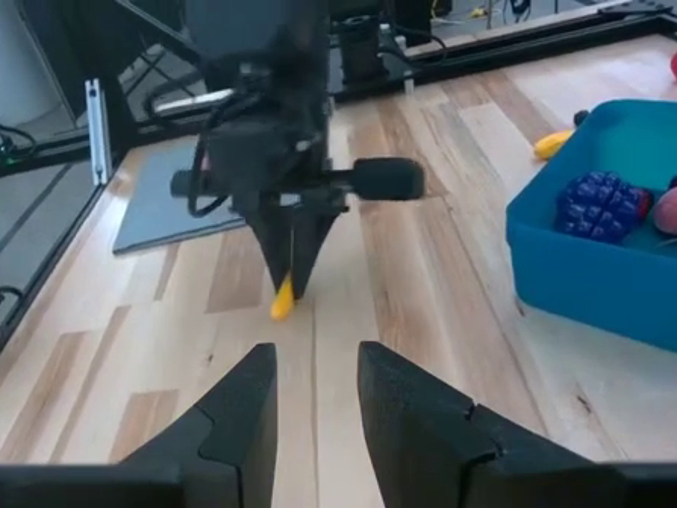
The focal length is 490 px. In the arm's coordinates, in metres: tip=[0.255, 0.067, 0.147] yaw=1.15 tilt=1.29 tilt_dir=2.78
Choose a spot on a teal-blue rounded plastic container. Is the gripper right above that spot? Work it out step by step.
Teal-blue rounded plastic container: pixel (627, 288)
Where the gripper would land: below the image
Offset right in the image ≈ 0.163 m
Offset up in the image ≈ 0.130 m
Image right, in the arm's axes = (cos(yaw), sin(yaw)) = (cos(1.15), sin(1.15)) = (0.408, 0.913)
Image up, in the arm's axes = (-sin(yaw), cos(yaw)) = (-0.913, 0.408)
Move = offset right · image right + offset up · image up = 0.163 · (0.408, 0.913) + 0.130 · (-0.913, 0.408) = (-0.052, 0.202) m
New position = tip + move = (0.255, 0.067) + (-0.052, 0.202) = (0.203, 0.269) m
Distance to move = √((-0.052)² + 0.202²) = 0.209 m
Lined up (within 0.02 m)? 0.209 ≥ 0.02, so no
